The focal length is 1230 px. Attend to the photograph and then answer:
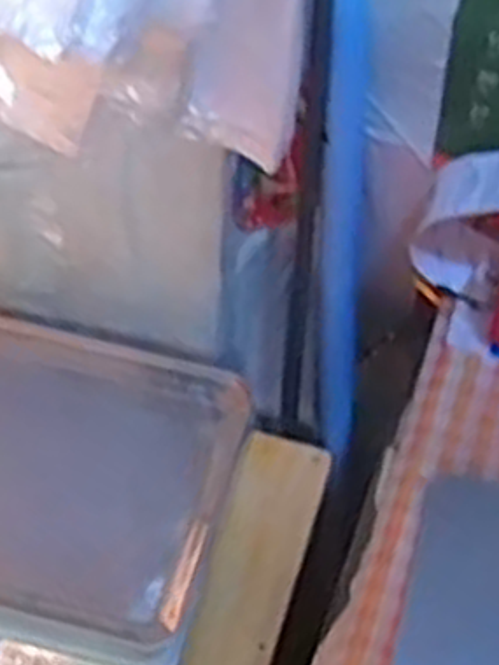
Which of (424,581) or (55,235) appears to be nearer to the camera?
(424,581)

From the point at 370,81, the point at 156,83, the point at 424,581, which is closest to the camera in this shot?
the point at 156,83

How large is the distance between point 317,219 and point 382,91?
11.8 centimetres

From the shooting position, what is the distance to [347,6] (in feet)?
2.871

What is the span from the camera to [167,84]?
2.365 ft

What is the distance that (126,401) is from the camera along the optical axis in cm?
95.1

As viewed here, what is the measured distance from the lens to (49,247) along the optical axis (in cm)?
100.8

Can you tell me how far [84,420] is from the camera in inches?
36.99

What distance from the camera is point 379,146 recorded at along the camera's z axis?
95.0 centimetres

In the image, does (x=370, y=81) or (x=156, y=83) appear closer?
(x=156, y=83)

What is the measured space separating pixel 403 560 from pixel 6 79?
0.396m

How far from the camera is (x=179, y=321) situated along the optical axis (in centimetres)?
106.7

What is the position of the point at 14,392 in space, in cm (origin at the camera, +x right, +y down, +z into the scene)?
(-18.1, 4.6, 94.4)

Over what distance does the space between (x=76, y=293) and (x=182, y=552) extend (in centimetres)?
28.5

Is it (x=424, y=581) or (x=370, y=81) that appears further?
(x=370, y=81)

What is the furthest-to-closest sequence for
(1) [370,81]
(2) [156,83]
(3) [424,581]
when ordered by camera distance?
(1) [370,81] → (3) [424,581] → (2) [156,83]

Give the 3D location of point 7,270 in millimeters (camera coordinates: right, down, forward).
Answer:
(-202, -51, 1039)

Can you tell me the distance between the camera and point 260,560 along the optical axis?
3.235 ft

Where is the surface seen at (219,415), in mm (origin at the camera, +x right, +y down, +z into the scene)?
(-23, 64, 945)

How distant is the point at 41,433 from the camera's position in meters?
0.927

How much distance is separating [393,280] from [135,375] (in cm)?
25.3

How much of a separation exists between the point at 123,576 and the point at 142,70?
35.0cm

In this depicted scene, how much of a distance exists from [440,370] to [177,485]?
21.3 cm
